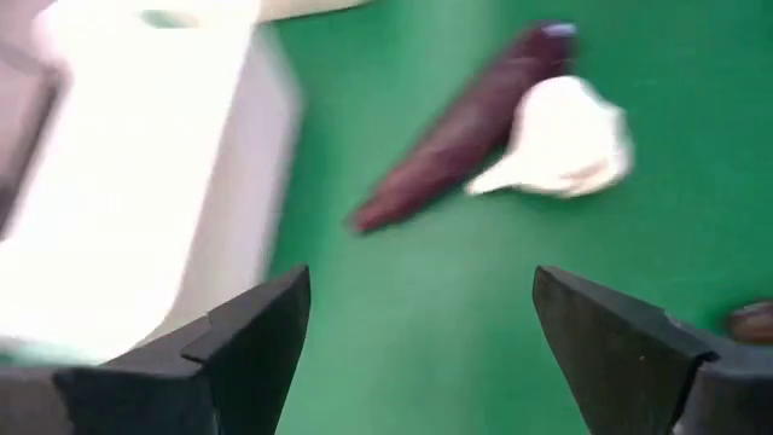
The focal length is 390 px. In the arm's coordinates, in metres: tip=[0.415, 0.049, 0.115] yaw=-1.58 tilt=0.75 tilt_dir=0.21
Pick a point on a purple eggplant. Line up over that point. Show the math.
Purple eggplant: at (459, 127)
Going straight down, the gripper lands at: (451, 332)
Gap right in the image ≈ 0.013 m
Gap up in the image ≈ 0.103 m
Image right, in the arm's axes = (cos(yaw), sin(yaw)) = (cos(-1.58), sin(-1.58)) = (-0.009, -1.000)
Image up, in the arm's axes = (-sin(yaw), cos(yaw)) = (1.000, -0.009)
Move = gap right * image right + gap up * image up = 0.013 * (-0.009, -1.000) + 0.103 * (1.000, -0.009) = (0.103, -0.014) m
New position = tip + move = (0.415, 0.049) + (0.103, -0.014) = (0.518, 0.035) m
Length of the move = sqrt(0.103^2 + (-0.014)^2) = 0.104 m
Lined up before moving (within 0.02 m)? 0.104 >= 0.02, so no
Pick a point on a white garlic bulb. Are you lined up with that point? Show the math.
White garlic bulb: at (558, 138)
Going straight down, the gripper lands at: (451, 332)
Gap right in the image ≈ 0.059 m
Gap up in the image ≈ 0.082 m
Image right, in the arm's axes = (cos(yaw), sin(yaw)) = (cos(-1.58), sin(-1.58)) = (-0.009, -1.000)
Image up, in the arm's axes = (-sin(yaw), cos(yaw)) = (1.000, -0.009)
Move = gap right * image right + gap up * image up = 0.059 * (-0.009, -1.000) + 0.082 * (1.000, -0.009) = (0.081, -0.060) m
New position = tip + move = (0.415, 0.049) + (0.081, -0.060) = (0.496, -0.011) m
Length of the move = sqrt(0.081^2 + (-0.060)^2) = 0.101 m
Lined up (within 0.02 m)? 0.101 >= 0.02, so no
